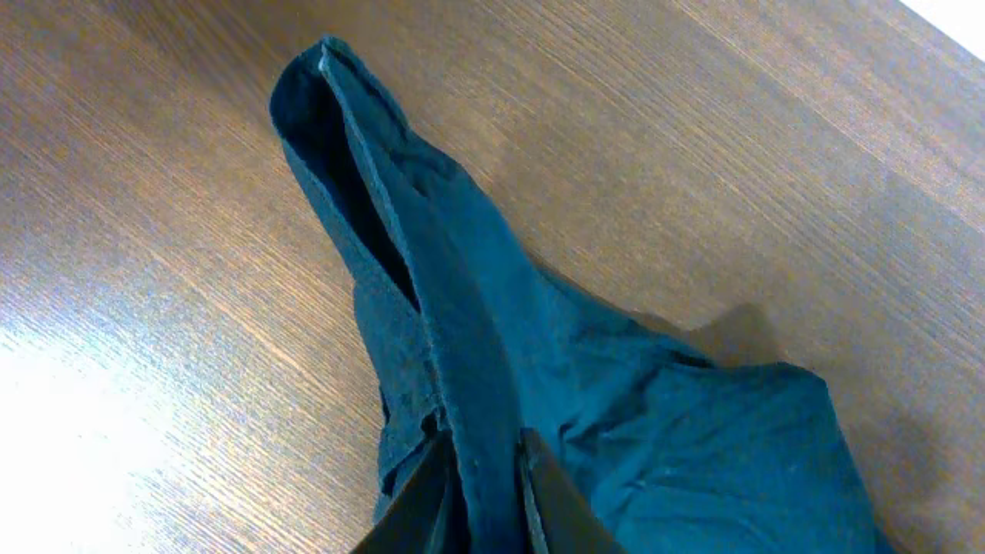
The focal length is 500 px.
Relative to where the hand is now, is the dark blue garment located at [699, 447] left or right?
Right, judging by the image.
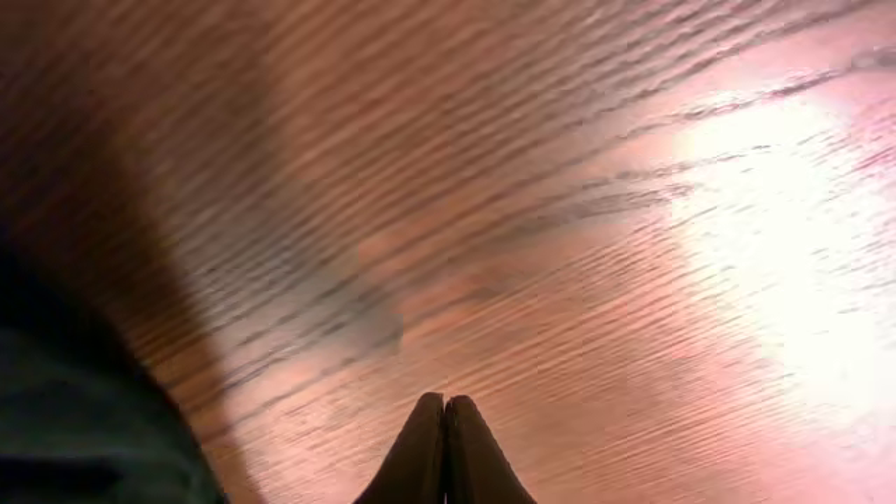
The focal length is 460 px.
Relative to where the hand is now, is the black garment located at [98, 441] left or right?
Left, judging by the image.
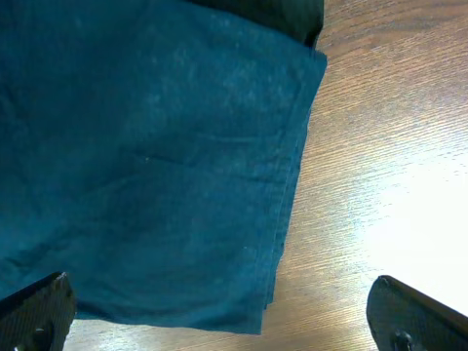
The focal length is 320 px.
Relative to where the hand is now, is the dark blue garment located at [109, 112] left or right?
Left, judging by the image.
